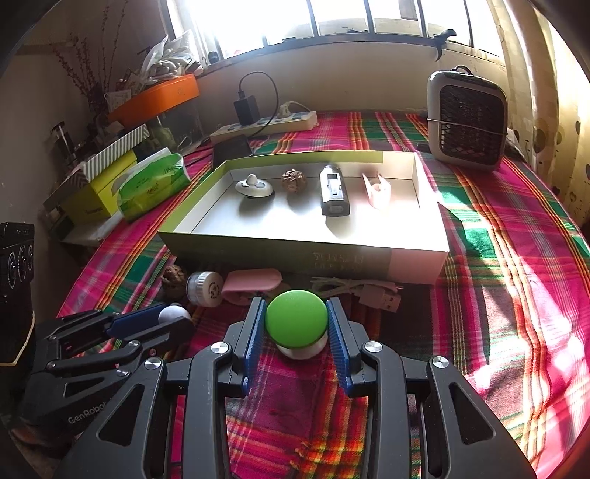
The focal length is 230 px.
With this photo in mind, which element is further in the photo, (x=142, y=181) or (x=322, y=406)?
(x=142, y=181)

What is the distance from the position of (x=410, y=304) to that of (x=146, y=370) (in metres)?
0.15

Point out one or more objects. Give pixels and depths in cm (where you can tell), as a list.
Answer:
- pink clip (378, 192): 19.9 cm
- cable (369, 291)
- green tissue pack (155, 186): 30.8 cm
- white jar (205, 287): 15.3 cm
- pink case (251, 282): 15.0 cm
- big walnut (174, 276): 16.4 cm

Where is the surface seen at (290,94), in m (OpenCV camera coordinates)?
(-0.006, -0.412, 0.510)

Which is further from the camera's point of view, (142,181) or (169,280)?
(142,181)

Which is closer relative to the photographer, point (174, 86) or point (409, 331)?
point (409, 331)

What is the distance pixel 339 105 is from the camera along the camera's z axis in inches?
19.92

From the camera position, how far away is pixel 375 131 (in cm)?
36.7

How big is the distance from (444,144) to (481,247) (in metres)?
0.16

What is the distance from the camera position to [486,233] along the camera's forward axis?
0.514 feet

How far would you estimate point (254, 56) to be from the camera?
1.459 feet

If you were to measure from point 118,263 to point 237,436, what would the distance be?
0.876ft

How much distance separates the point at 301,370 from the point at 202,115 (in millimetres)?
736

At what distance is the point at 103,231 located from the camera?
1.094 ft

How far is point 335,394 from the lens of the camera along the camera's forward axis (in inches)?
4.25

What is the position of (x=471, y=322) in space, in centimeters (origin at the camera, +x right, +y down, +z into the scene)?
(12.1, 5.1, 11.2)

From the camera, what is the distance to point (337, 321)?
9.8cm

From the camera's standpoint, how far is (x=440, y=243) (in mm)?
121
